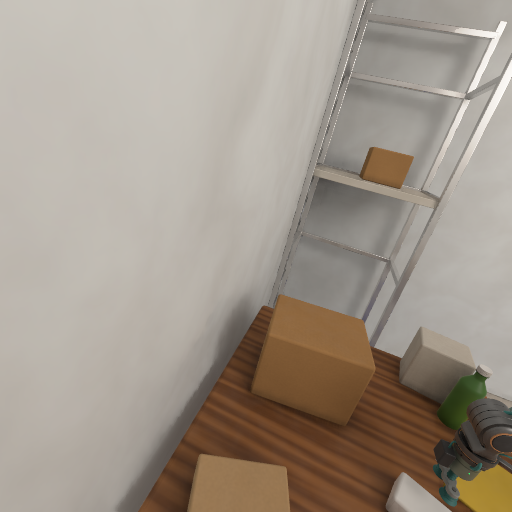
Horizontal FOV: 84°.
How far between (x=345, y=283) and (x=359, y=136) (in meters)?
1.107

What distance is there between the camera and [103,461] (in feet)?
1.451

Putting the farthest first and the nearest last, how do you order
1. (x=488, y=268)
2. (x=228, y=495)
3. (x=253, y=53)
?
1. (x=488, y=268)
2. (x=228, y=495)
3. (x=253, y=53)

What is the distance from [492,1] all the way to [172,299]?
7.549 ft

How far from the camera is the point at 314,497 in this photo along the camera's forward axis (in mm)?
602

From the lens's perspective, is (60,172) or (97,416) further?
(97,416)

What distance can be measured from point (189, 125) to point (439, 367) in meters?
1.014

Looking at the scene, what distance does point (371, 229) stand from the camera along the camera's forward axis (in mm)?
2100

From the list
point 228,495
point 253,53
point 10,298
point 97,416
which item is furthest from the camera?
point 228,495

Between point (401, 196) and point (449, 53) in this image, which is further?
point (449, 53)

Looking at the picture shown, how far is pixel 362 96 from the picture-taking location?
6.083ft

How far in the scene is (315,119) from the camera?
1259mm

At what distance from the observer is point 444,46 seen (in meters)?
1.652

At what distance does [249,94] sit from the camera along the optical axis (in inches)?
19.88

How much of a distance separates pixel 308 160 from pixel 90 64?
137.1 centimetres

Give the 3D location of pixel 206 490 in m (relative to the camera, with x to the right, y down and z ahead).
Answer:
(-0.088, 0.418, 0.501)

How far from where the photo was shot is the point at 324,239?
82.17 inches

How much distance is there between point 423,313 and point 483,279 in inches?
18.05

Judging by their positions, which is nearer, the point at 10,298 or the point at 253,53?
the point at 10,298

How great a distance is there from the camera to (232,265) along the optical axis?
30.26 inches

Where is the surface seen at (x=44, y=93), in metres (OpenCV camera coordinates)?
(-0.144, -0.110, 0.191)

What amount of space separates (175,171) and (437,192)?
2.050m

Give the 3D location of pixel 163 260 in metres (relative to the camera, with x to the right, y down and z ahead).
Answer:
(-0.136, 0.007, 0.413)
